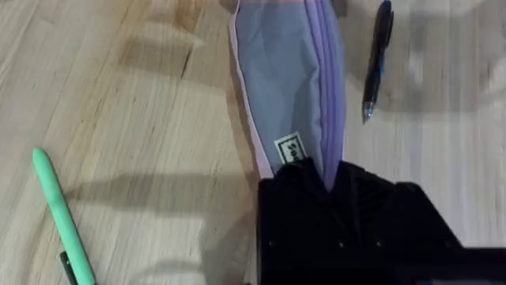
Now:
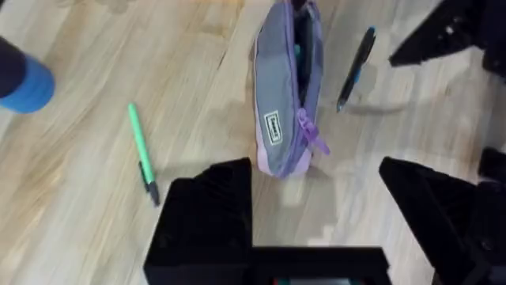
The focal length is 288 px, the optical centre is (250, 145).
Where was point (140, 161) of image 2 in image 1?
[64, 253]
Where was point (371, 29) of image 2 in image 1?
[387, 3]
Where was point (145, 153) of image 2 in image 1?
[71, 234]
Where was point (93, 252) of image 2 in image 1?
out of view
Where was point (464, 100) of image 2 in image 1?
out of view
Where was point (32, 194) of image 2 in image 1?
out of view
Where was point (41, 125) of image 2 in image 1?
out of view
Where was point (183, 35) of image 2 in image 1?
[120, 28]
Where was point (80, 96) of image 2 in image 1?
out of view
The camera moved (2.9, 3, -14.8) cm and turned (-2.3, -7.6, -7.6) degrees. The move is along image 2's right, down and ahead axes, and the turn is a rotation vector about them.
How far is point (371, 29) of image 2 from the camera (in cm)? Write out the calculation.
Same point in image 1: (387, 3)
Lens distortion: small
Without the rotation = (387, 3) rotated by (2.3, 7.6, 7.6) degrees = (462, 0)
Shift in x = 462 - 371 = 91 px
Pixels from centre = 462 - 250 = 212 px
Depth = (focal length · move right - pixels from centre · move ahead) / shift = (288 · 2.9 - 212 · (-14.8)) / 91 = (835.2 - (-3137.6)) / 91 = 3972.8 / 91 = 43.7 cm
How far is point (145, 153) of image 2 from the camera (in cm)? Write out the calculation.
Same point in image 1: (71, 234)
Lens distortion: small
Without the rotation = (71, 234) rotated by (2.3, 7.6, 7.6) degrees = (113, 196)
Shift in y = 196 - 153 = 43 px
Pixels from centre = 196 - 145 = 51 px
Depth = (focal length · move down - pixels from centre · move ahead) / shift = (288 · 3 - 51 · (-14.8)) / 43 = (864 - (-754.8)) / 43 = 1618.8 / 43 = 37.6 cm
